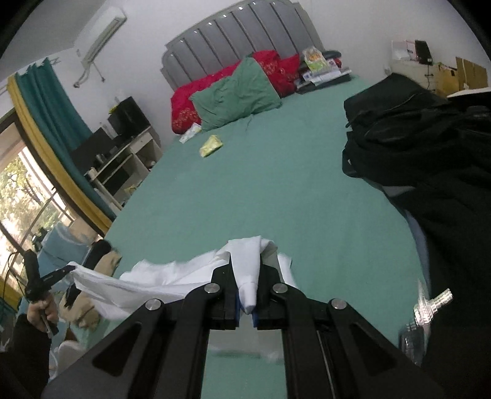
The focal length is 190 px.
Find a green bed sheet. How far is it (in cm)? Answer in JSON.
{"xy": [275, 182], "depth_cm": 46.7}
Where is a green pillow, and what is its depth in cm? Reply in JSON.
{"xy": [241, 94], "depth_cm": 91.7}
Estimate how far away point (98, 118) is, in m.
1.610
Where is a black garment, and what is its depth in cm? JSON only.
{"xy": [387, 114], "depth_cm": 27.8}
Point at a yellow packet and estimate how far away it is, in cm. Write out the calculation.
Position in the image: (214, 143)
Opposite edges: (199, 152), (219, 139)
Size in pixels = sqrt((219 - 199)^2 + (152 - 139)^2) = 24 px
Real size ≈ 10.7 cm
Distance = focal length * real size / size in pixels = 190 * 10.7 / 24 = 84.7 cm
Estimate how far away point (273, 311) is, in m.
0.069
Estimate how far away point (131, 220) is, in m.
0.755
